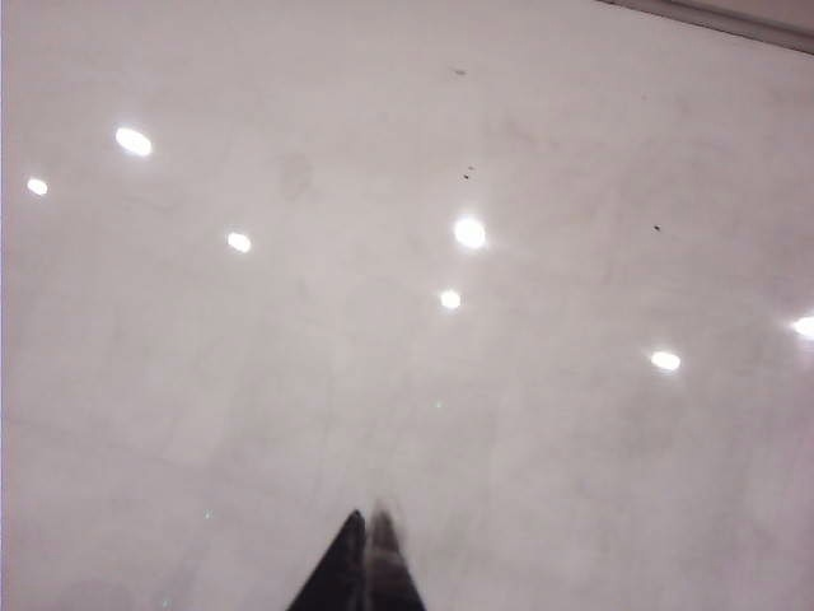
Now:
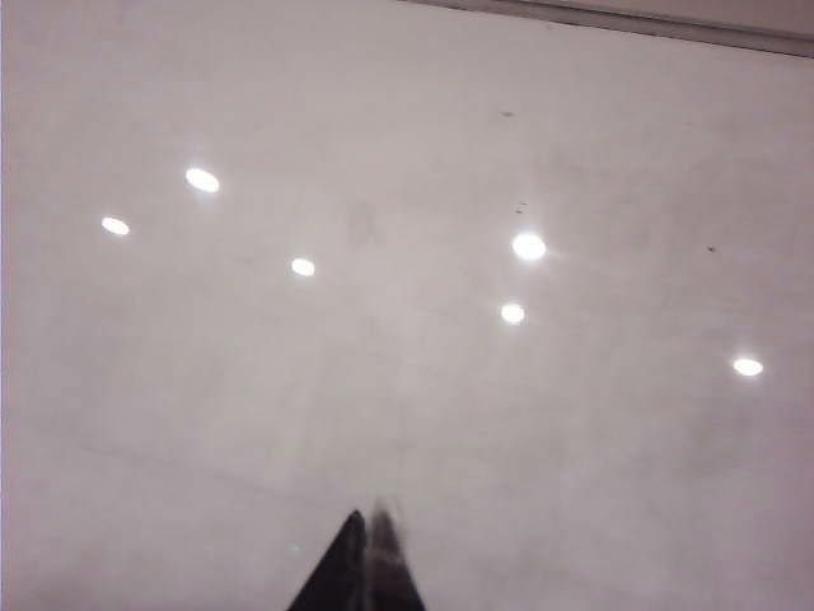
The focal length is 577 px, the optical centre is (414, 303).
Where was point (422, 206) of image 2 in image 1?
[363, 167]
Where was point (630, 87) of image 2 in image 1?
[586, 56]
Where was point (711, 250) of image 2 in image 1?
[658, 229]
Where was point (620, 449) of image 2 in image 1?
[553, 429]
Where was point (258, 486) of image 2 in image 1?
[170, 460]
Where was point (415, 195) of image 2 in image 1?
[356, 154]
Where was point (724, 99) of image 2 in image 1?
[679, 76]
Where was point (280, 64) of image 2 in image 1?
[214, 0]
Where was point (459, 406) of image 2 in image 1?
[392, 380]
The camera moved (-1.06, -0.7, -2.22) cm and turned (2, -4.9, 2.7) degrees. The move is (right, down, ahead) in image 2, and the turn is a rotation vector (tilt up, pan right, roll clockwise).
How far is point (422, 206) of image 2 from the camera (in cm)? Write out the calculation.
Same point in image 1: (363, 167)
Lens distortion: small
Corrected for the turn = (363, 167) rotated by (-2, 4.9, -2.7) degrees = (407, 190)
Shift in y = 190 - 206 = -16 px
Pixels from centre = 190 - 303 = -113 px
Depth = (focal length · move down - pixels from centre · move ahead) / shift = (577 · (-0.7) - (-113) · (-2.22)) / (-16) = (-403.9 - 250.86) / (-16) = -654.76 / (-16) = 40.9 cm
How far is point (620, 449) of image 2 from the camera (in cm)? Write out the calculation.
Same point in image 1: (553, 429)
Lens distortion: small
Corrected for the turn = (553, 429) rotated by (-2, 4.9, -2.7) degrees = (614, 446)
Shift in x = 614 - 620 = -6 px, too small to triangulate
Estimated depth ≈ 36.8 cm
